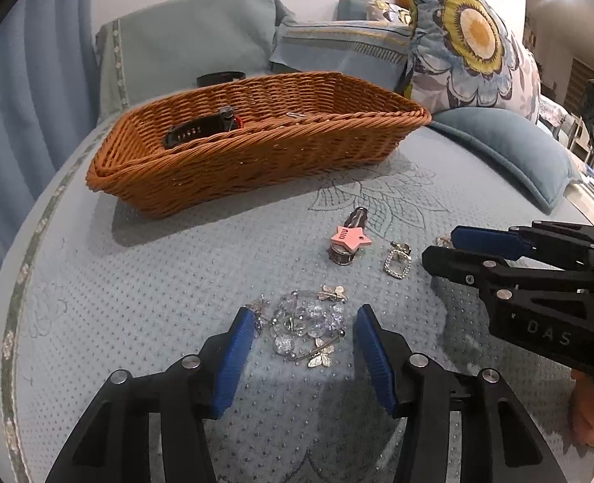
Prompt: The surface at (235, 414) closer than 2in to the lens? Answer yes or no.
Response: no

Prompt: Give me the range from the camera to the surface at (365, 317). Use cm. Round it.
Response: 11cm

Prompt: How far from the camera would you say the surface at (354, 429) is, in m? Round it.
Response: 0.08m

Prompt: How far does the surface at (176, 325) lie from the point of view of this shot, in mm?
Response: 121mm

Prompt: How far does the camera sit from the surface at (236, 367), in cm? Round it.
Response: 9cm

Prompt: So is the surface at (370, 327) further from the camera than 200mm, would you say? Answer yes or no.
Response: no

